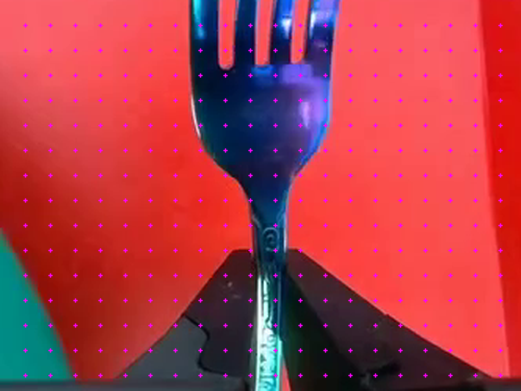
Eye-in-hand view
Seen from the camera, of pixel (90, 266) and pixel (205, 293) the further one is pixel (90, 266).
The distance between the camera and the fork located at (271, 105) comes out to 9.6 cm.
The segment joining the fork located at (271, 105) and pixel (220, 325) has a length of 4.4 cm.
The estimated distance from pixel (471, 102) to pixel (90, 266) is 10.7 cm.
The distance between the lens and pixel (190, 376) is 5.7 cm.
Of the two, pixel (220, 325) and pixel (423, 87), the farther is pixel (423, 87).
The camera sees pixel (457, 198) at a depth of 14.1 cm.
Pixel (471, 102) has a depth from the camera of 13.7 cm.
